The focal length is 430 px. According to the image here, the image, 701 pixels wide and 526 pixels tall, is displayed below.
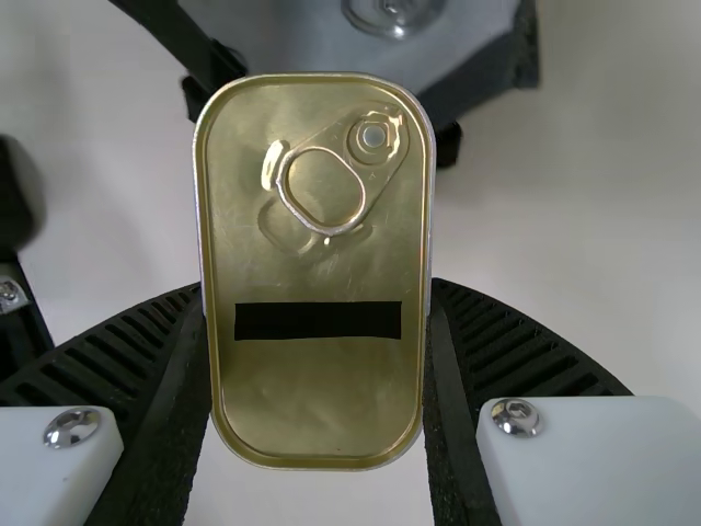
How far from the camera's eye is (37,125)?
0.294 metres

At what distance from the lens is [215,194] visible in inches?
3.78

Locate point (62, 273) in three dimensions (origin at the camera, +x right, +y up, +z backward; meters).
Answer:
(-0.195, -0.008, -0.288)

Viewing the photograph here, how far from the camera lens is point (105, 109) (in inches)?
11.49

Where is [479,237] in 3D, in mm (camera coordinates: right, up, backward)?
(81, 16, -272)

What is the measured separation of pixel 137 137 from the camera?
0.950ft

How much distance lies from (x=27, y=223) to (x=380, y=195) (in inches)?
11.79

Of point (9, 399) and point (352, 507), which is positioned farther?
point (352, 507)

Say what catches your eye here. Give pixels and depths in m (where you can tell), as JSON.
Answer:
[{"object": "pull ring", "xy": [320, 189]}, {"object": "black strip", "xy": [318, 321], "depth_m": 0.101}]

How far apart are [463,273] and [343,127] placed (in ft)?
0.641

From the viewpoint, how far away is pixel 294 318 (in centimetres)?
10.1

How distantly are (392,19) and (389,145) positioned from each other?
210 millimetres

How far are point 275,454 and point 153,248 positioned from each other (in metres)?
0.219

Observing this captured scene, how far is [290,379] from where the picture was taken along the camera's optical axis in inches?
4.07

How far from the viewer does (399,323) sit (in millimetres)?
101

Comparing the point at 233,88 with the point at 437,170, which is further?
the point at 437,170

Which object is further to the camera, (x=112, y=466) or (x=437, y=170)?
(x=437, y=170)

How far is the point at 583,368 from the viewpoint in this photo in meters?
0.079
